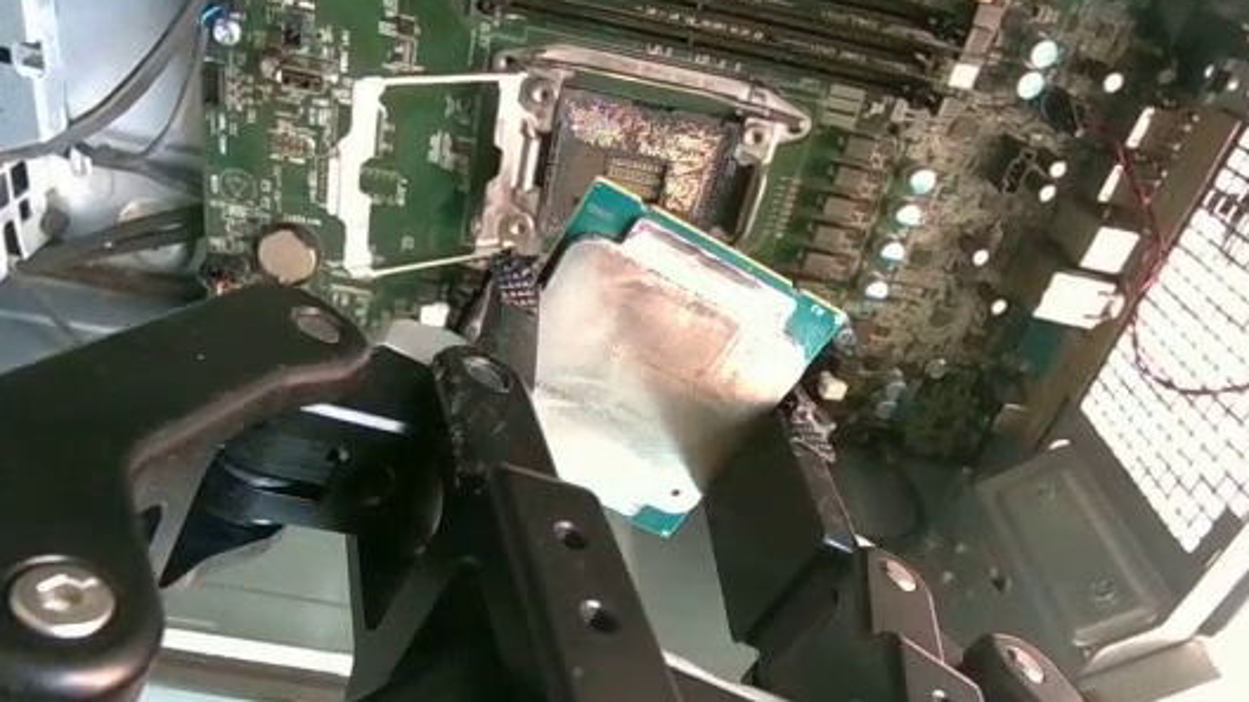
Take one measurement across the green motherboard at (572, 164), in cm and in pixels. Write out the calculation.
Physical span ≈ 28.2 cm
Edge pixels: (209, 164), (1072, 164)
Span in pixels = 1072 − 209 = 863 px
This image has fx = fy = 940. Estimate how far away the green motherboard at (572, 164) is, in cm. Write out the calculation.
Depth = focal length × physical span ÷ span in pixels = 940 × 28.2 ÷ 863 = 30.7 cm
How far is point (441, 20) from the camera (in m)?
0.29
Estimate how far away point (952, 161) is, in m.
0.31
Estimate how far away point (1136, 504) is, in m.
0.28
